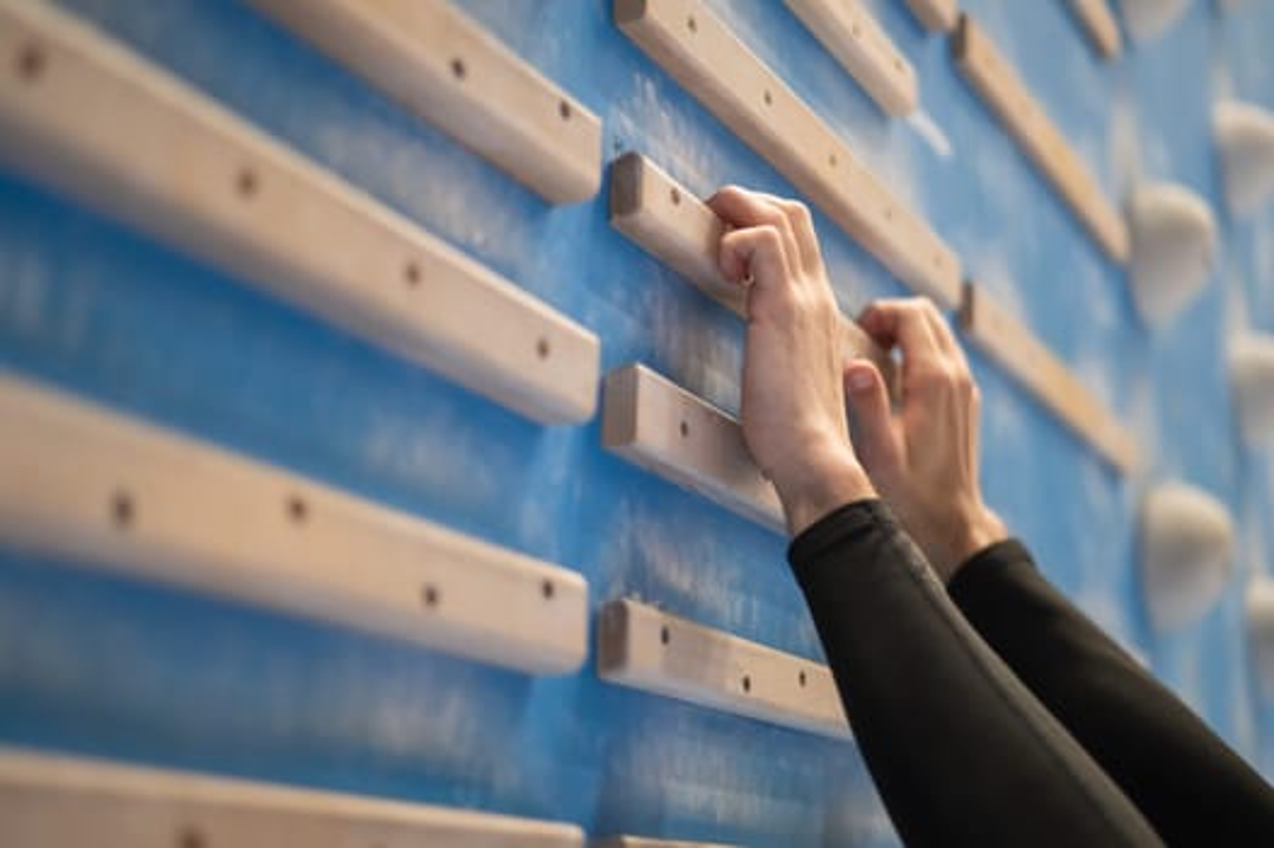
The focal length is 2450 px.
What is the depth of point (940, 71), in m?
1.433
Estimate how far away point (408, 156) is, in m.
0.961
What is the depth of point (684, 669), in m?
1.047
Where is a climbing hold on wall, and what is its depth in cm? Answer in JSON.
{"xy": [1183, 553], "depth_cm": 171.6}
